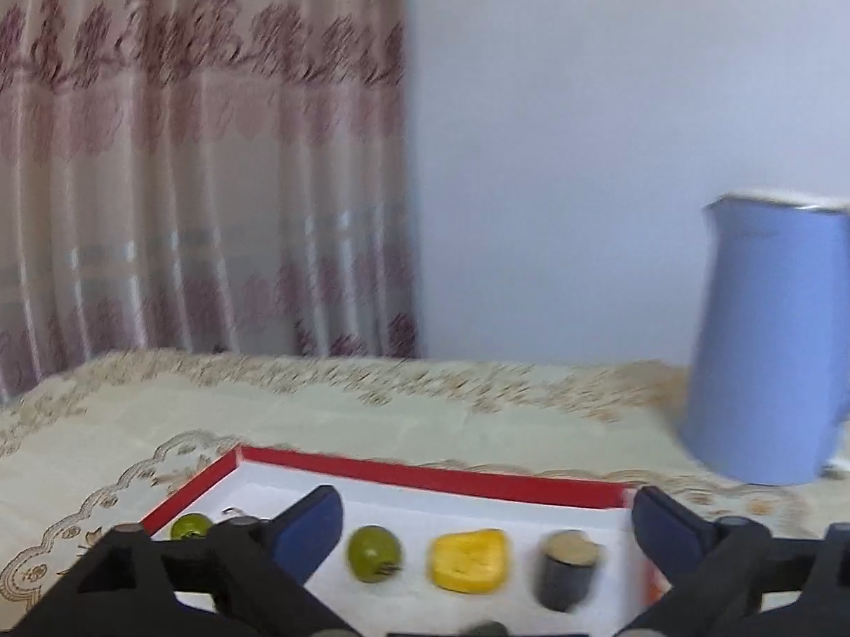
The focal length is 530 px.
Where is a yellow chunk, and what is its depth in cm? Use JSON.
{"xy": [466, 562], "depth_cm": 28.4}
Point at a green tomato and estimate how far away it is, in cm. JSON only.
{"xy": [372, 549], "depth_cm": 28.1}
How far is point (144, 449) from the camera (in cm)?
44.2
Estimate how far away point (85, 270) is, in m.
0.788
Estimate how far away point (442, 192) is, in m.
1.282
